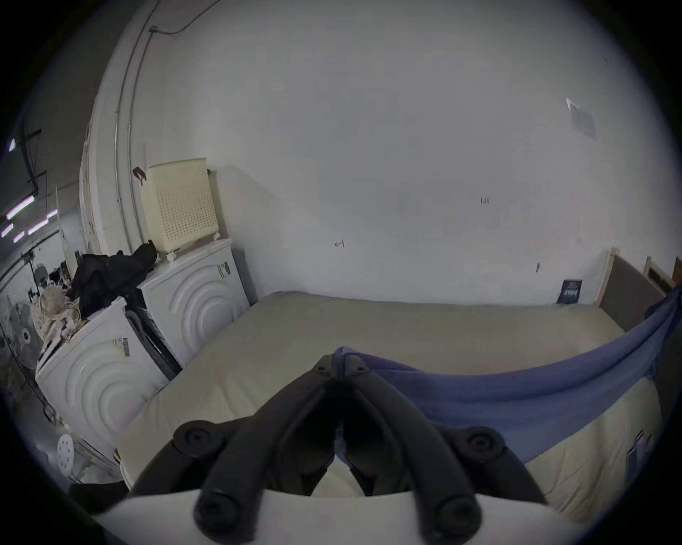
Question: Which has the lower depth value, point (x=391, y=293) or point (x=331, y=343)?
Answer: point (x=331, y=343)

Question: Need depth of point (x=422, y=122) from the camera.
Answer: 0.599m

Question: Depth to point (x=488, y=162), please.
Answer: 0.576m

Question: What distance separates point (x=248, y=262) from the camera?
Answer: 1.176m

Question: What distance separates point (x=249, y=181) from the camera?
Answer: 0.940m

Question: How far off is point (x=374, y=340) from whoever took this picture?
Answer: 0.690m

